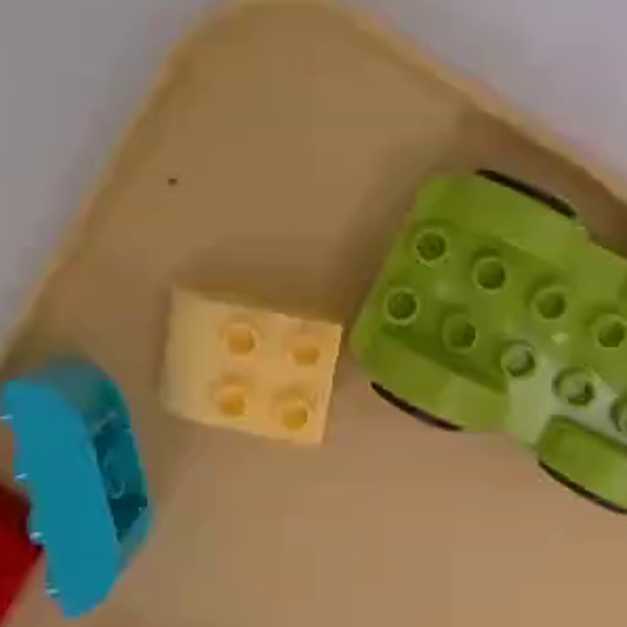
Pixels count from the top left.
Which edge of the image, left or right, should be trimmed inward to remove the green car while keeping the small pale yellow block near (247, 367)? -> Right
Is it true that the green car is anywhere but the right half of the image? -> No
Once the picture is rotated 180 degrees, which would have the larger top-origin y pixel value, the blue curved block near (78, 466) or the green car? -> The green car
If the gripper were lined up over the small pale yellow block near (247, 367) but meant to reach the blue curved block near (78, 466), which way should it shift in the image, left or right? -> Left
